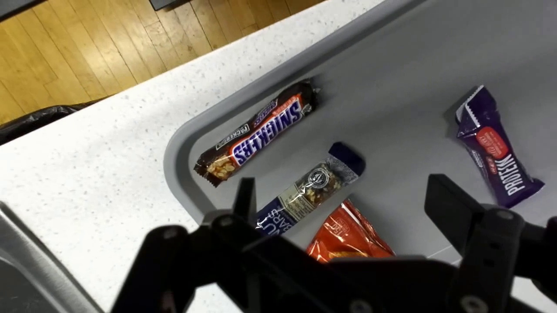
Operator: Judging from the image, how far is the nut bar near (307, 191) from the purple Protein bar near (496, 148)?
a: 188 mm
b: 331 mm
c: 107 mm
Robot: a: 188 mm
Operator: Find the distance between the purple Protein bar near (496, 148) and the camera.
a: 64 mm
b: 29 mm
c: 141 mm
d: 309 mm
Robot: d: 309 mm
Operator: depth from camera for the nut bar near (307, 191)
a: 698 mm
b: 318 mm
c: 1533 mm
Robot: b: 318 mm
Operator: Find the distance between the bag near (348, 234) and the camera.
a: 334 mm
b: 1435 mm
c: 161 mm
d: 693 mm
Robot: a: 334 mm
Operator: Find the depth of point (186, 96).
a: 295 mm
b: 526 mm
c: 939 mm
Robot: a: 295 mm
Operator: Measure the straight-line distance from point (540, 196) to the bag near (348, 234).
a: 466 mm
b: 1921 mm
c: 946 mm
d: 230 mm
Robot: d: 230 mm
